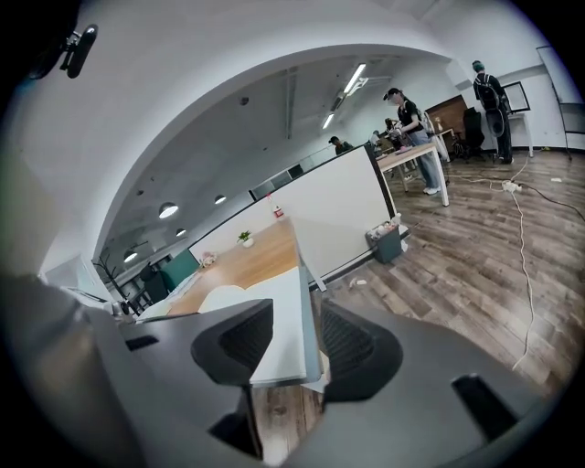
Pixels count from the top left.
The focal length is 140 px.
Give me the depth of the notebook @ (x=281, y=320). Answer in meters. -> About 0.175 meters
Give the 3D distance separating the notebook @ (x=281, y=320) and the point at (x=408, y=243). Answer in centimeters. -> About 141.3 centimeters
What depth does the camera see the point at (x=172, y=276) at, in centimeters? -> About 115.9 centimeters
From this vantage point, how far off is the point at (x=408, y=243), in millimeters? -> About 1099 millimeters
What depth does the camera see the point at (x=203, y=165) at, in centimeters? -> About 369.2 centimeters
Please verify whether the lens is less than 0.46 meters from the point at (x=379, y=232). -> Nope
